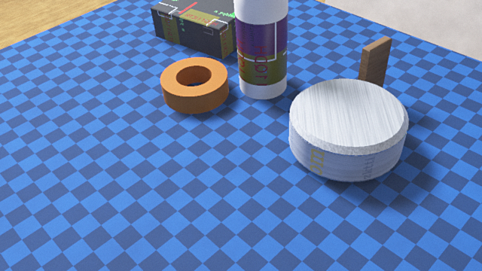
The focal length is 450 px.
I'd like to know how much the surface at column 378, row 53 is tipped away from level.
90°

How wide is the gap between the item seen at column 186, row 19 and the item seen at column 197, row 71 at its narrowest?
0.027 meters

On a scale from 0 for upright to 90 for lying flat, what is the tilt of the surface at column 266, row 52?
0°

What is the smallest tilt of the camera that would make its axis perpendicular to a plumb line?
43°

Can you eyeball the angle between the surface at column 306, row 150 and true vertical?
0°

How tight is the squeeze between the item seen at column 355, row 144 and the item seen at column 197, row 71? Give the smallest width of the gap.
0.070 meters

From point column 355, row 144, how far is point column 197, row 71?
0.174 meters

